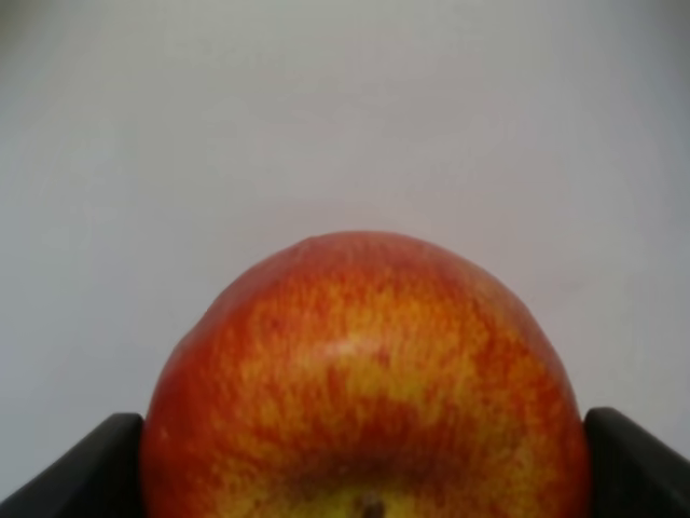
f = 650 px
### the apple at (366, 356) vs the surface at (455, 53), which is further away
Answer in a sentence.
Of the two, the apple at (366, 356) and the surface at (455, 53), the farther is the surface at (455, 53).

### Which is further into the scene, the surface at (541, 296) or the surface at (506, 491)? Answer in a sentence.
Between the surface at (541, 296) and the surface at (506, 491), the greater distance from the camera belongs to the surface at (541, 296).

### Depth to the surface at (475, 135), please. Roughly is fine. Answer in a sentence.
The distance from the camera to the surface at (475, 135) is 15 cm.

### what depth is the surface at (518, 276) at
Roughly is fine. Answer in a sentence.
The distance from the camera to the surface at (518, 276) is 16 cm.

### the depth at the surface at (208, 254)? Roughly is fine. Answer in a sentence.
In camera coordinates, the surface at (208, 254) has a depth of 16 cm.

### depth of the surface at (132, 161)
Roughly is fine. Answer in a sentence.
Seen from the camera, the surface at (132, 161) lies at a depth of 16 cm.

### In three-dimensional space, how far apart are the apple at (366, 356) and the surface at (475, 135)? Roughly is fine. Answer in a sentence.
In the real scene, the apple at (366, 356) and the surface at (475, 135) are separated by 7 cm, point to point.

